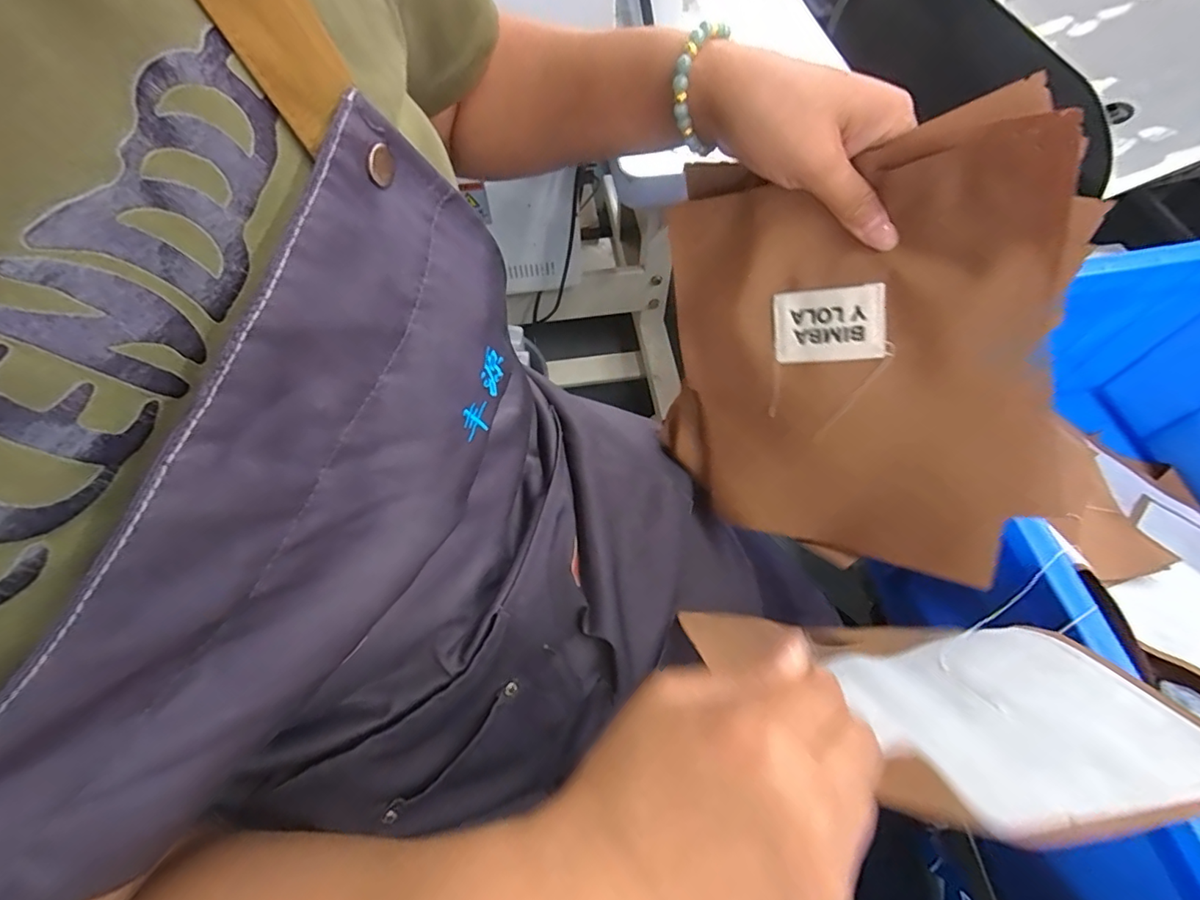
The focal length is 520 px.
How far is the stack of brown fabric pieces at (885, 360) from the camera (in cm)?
31.1
